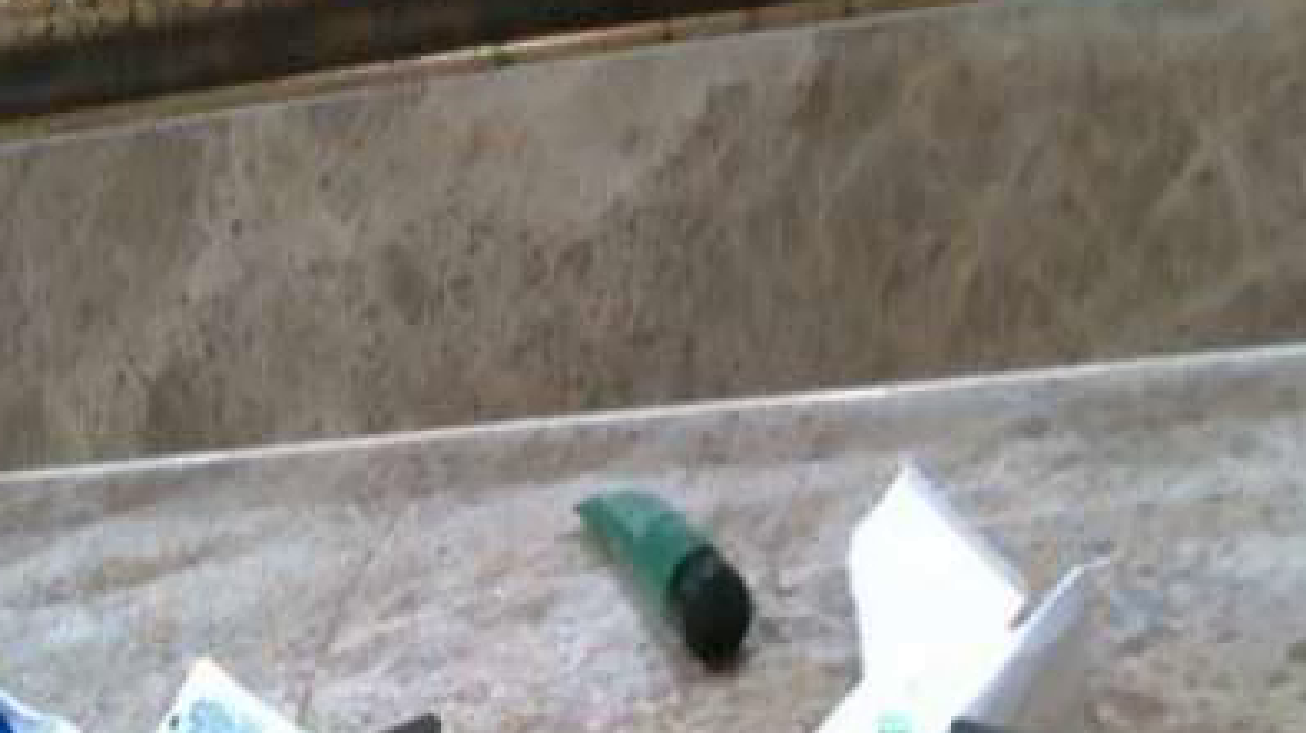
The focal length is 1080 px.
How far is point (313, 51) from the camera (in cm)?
46.9
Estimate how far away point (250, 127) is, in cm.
47.9
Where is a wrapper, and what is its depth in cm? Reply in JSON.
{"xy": [933, 648], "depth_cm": 29.6}
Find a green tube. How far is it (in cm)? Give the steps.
Location: (667, 568)
Endpoints: (639, 597), (708, 539)
Size in pixels = sqrt((708 - 639)^2 + (597 - 539)^2) = 90 px
Real size: about 2.9 cm
Distance from the camera = focal length * real size / size in pixels = 1080 * 2.9 / 90 = 34.8 cm
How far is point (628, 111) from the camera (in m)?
0.461
